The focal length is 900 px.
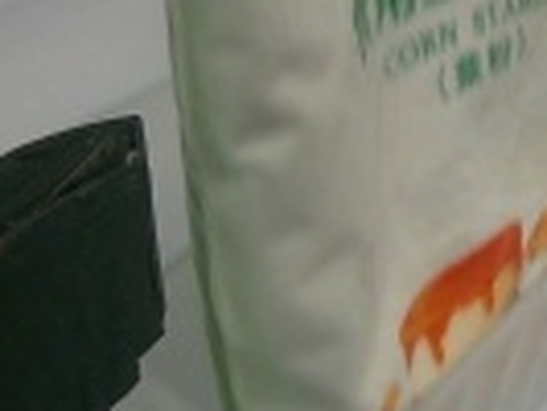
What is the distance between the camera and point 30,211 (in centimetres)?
7.5

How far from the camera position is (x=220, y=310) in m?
0.153

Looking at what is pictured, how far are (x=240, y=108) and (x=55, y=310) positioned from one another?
0.179ft

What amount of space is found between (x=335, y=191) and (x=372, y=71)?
2.1cm

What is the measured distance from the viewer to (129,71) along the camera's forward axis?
287 millimetres

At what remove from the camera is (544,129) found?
7.28 inches

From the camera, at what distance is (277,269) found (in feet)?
0.474

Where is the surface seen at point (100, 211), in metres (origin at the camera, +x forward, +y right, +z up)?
(0.082, -0.014, 0.000)

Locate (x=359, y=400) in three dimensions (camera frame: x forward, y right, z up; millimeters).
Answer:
(168, 16, -36)

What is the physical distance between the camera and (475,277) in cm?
18.8

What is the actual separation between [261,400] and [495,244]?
5.9 cm

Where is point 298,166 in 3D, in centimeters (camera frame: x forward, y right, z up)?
(13.4, 0.4, 0.6)

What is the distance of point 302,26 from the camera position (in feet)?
0.406

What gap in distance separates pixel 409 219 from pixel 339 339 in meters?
0.026

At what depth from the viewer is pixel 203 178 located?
0.447 feet

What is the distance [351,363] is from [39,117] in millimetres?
144

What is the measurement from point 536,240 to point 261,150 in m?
0.091

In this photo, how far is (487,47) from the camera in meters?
0.164
